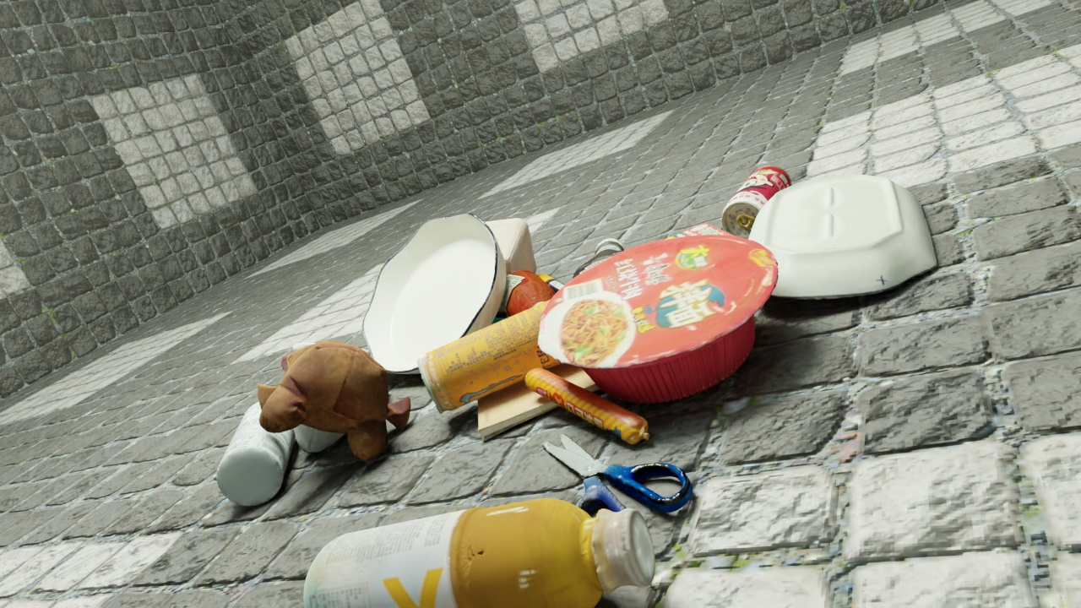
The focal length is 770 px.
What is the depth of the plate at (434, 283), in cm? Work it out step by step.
Endpoints: (363, 335), (498, 246)
Actual span ≈ 18.9 cm
Apparent span = √((498 - 363)² + (335 - 246)²) = 162 px
Distance = focal length · actual span / apparent span = 770 · 18.9 / 162 = 89.8 cm
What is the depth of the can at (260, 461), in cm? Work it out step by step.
Endpoints: (260, 408), (220, 490)
Actual span ≈ 9.1 cm
Apparent span = √((260 - 220)² + (490 - 408)²) = 91 px
Distance = focal length · actual span / apparent span = 770 · 9.1 / 91 = 77.0 cm
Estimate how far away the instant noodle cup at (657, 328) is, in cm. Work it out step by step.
Endpoints: (539, 346), (778, 267)
Actual span ≈ 20.1 cm
Apparent span = √((778 - 539)² + (346 - 267)²) = 252 px
Distance = focal length · actual span / apparent span = 770 · 20.1 / 252 = 61.4 cm
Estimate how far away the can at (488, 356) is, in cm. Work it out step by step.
Endpoints: (418, 362), (547, 304)
Actual span ≈ 12.9 cm
Apparent span = √((547 - 418)² + (362 - 304)²) = 141 px
Distance = focal length · actual span / apparent span = 770 · 12.9 / 141 = 70.4 cm
